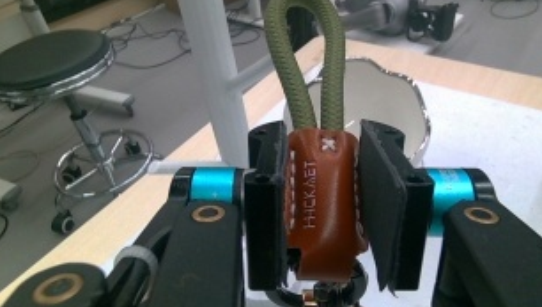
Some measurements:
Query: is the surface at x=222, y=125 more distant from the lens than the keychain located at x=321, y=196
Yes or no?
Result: Yes
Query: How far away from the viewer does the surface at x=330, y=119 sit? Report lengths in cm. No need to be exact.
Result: Roughly 11 centimeters
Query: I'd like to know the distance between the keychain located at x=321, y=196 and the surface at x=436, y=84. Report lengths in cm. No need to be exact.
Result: Roughly 52 centimeters
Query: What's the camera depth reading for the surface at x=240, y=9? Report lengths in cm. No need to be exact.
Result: Roughly 242 centimeters
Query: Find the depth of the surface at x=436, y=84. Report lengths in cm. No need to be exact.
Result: Roughly 54 centimeters
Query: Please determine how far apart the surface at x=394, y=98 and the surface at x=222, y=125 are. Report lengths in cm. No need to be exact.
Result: Roughly 21 centimeters
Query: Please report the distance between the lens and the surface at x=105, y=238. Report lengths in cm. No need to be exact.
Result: Roughly 38 centimeters
